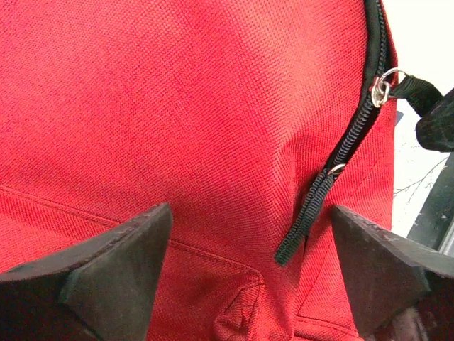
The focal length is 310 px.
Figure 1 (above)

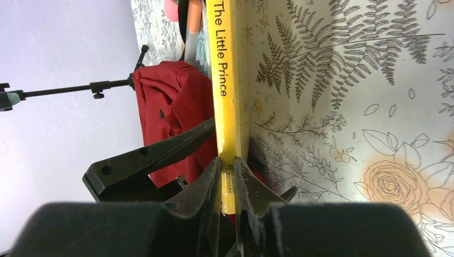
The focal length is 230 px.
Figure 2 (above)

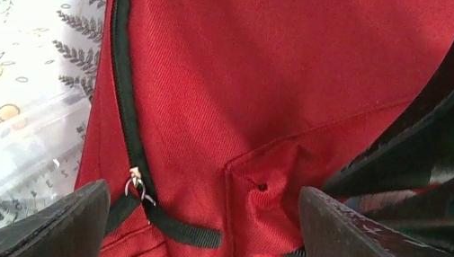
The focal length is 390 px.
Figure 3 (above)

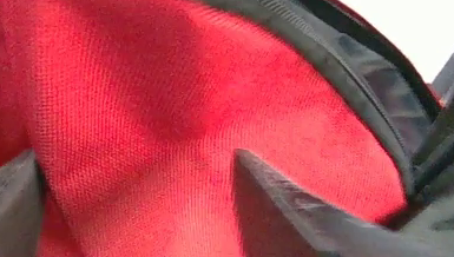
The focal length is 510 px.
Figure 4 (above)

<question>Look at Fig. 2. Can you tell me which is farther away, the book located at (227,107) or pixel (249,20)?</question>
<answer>pixel (249,20)</answer>
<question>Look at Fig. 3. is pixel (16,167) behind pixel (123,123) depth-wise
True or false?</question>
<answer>True</answer>
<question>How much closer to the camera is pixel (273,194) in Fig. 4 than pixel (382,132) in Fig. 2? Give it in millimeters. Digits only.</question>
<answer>50</answer>
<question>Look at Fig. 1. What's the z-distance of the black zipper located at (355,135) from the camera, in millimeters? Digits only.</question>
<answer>124</answer>
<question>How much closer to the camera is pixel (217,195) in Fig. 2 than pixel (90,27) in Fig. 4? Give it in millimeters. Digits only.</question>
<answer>47</answer>
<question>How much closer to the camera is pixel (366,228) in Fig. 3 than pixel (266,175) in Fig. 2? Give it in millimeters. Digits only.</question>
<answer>192</answer>
